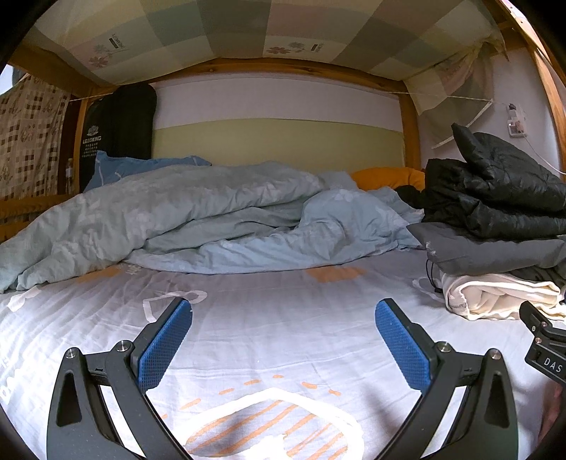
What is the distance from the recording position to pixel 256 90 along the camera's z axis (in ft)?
3.189

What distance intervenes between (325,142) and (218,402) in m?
1.181

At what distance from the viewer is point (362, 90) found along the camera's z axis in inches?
41.42

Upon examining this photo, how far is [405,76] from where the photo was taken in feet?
2.871

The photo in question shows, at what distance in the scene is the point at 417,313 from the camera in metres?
0.270

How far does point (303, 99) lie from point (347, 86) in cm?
31.5

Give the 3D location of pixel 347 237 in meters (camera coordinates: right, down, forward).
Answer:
(0.185, 0.002, 0.596)

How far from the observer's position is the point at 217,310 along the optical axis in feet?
1.090

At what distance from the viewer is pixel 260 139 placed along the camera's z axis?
1.030 meters

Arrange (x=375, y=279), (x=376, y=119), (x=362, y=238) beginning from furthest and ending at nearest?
(x=376, y=119), (x=362, y=238), (x=375, y=279)

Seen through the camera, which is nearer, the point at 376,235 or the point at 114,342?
the point at 114,342

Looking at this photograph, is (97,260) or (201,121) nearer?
(97,260)

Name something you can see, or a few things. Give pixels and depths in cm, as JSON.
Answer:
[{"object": "white sheet", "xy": [269, 318], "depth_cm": 30.6}, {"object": "orange pillow", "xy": [389, 177], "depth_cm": 95.3}, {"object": "rumpled light blue duvet", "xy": [184, 219], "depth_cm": 58.7}]

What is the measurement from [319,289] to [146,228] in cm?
49.3

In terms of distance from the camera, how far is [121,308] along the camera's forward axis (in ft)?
0.969

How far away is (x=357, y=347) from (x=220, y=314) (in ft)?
0.687

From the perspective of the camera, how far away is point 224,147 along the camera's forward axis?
3.304 ft

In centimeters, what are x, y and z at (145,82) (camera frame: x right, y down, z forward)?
(-76.1, -86.3, 80.3)
